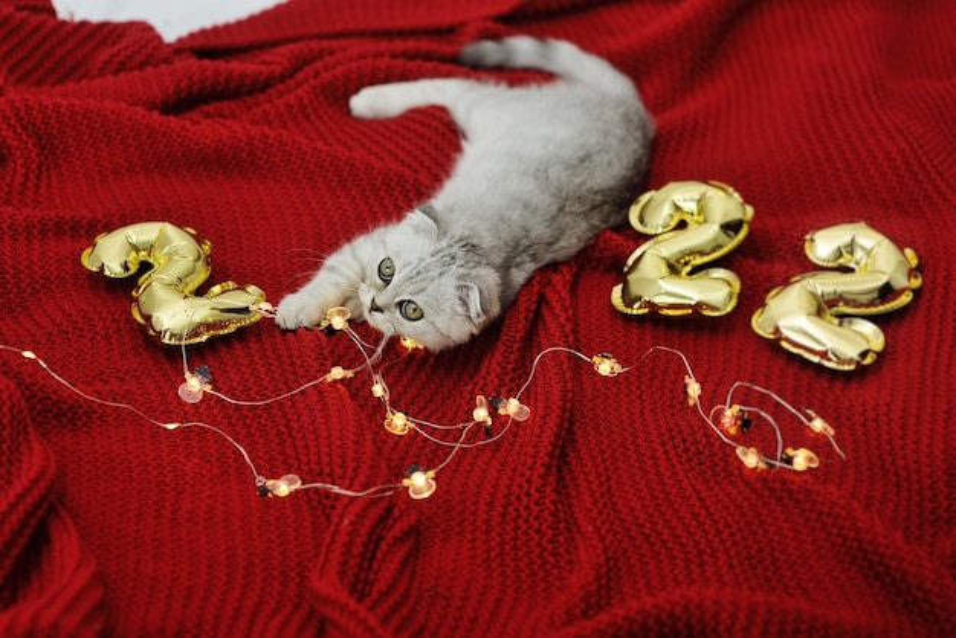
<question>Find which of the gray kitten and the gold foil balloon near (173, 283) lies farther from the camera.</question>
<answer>gray kitten</answer>
